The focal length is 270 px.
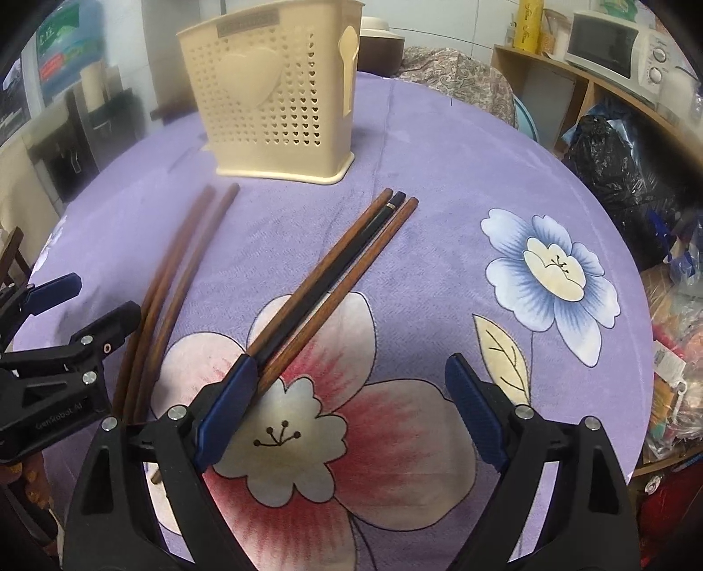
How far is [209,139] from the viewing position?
0.20m

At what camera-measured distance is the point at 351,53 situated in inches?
5.88

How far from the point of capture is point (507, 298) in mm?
148

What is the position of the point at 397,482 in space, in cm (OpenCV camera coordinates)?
(2.0, 8.5, 9.2)

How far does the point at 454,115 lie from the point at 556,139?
783mm

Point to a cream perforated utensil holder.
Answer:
(277,88)

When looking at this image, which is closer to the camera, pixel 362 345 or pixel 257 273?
pixel 362 345

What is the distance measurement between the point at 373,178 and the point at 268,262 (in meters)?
0.12

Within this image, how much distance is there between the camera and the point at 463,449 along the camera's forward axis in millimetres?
99

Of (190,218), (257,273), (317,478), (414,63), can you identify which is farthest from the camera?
(414,63)

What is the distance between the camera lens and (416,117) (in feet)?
1.05

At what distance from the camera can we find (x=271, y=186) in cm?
21.2

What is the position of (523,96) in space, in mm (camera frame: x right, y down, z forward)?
(804, -875, 838)

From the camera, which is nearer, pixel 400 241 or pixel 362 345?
pixel 362 345

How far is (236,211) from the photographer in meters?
0.19

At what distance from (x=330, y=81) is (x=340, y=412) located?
0.20 meters

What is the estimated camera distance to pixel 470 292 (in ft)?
0.49

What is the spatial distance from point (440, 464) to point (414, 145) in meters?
0.29
